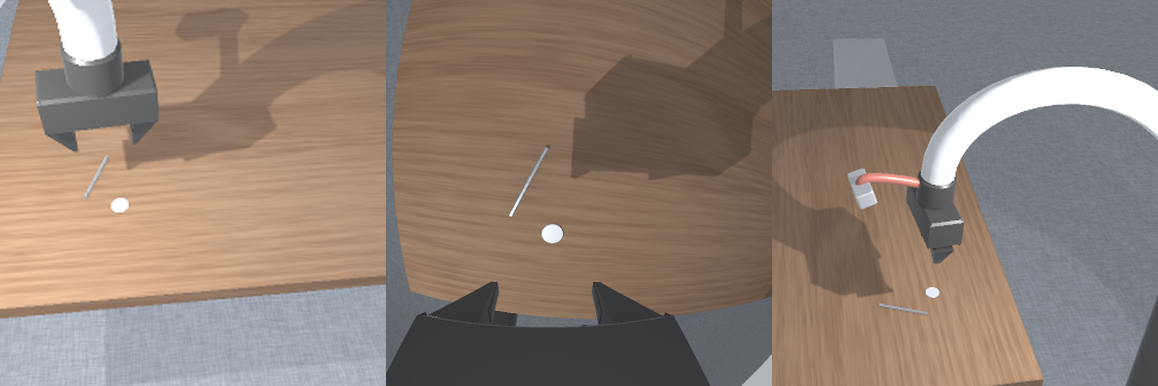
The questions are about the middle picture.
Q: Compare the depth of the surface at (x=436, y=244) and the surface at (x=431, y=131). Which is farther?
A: surface at (x=436, y=244)
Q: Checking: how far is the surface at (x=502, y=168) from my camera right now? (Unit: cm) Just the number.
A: 21.7
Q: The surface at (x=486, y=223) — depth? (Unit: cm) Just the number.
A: 23.2
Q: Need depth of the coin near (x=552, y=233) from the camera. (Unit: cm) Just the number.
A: 24.2
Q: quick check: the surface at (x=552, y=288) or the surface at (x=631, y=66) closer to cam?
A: surface at (x=631, y=66)
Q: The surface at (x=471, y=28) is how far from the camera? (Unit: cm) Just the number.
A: 17.1
